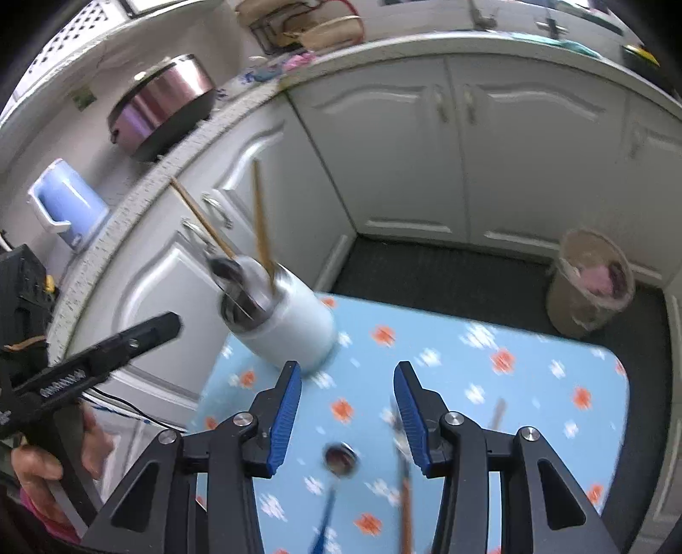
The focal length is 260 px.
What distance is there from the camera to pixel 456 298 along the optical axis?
0.85m

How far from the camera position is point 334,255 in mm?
978

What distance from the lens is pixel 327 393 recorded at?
1.006ft

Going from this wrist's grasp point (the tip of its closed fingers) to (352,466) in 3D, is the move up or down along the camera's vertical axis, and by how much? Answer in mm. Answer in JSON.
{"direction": "down", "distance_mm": 143}

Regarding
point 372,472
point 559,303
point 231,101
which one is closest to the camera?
point 372,472

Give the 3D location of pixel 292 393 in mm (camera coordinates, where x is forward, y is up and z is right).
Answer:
(100, -36, -21)

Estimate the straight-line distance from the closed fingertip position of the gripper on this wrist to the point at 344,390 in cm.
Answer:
18.5

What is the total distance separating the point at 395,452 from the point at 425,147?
2.325 ft

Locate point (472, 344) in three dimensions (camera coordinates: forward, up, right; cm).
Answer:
(27.3, -4.8, 14.8)

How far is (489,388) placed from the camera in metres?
0.24

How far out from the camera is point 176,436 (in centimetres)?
6.2

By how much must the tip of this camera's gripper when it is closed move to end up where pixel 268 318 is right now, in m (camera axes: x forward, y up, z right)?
(0.112, 0.022, -0.072)

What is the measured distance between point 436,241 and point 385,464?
2.870 ft

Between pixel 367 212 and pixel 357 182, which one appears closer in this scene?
pixel 357 182

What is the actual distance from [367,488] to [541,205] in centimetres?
81.1

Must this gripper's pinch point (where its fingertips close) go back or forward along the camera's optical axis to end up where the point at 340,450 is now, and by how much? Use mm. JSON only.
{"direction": "forward", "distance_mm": 122}

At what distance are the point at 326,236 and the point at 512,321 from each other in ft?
2.31

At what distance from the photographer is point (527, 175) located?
20.43 inches

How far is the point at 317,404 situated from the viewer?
30.3cm

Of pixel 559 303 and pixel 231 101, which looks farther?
pixel 231 101

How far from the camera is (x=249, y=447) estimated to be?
0.218 feet

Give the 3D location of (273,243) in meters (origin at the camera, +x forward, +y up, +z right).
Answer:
(0.695, 0.164, -0.193)

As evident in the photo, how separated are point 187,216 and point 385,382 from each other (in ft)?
1.60

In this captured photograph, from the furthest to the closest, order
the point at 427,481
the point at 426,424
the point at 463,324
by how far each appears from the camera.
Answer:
the point at 463,324 > the point at 427,481 > the point at 426,424

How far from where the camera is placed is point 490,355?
0.851ft

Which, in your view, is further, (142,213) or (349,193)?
(349,193)

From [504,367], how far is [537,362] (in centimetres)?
4.3
